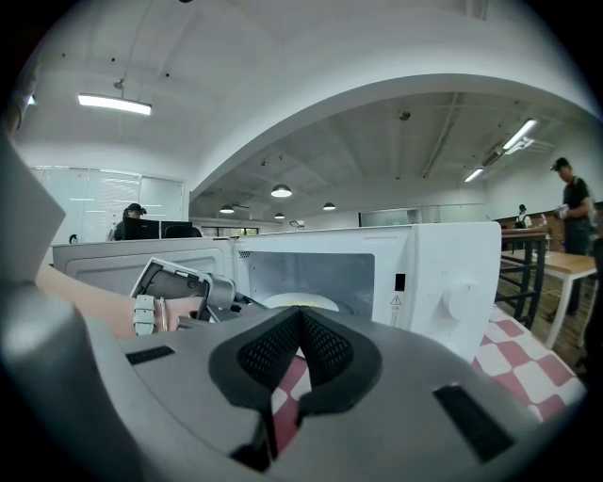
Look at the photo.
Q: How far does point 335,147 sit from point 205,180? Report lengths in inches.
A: Estimated: 125.7 in.
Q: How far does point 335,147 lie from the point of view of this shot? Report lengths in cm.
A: I'd say 333.3 cm.
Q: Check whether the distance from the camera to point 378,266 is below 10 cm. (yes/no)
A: No.
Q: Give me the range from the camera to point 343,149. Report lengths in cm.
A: That's 339.7 cm.
